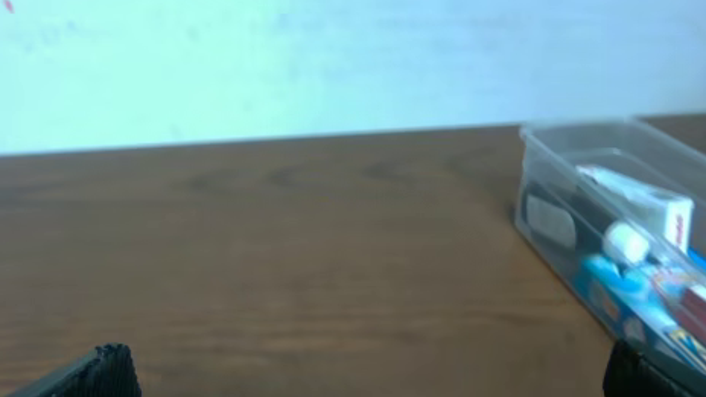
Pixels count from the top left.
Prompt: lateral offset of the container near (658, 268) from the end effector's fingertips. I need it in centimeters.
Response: 21.8 centimeters right

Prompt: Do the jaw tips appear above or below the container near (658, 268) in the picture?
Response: below

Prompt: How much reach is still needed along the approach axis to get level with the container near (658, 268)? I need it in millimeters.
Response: 227 millimeters

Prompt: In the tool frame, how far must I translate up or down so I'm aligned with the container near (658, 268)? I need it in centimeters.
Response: 13.6 centimeters down

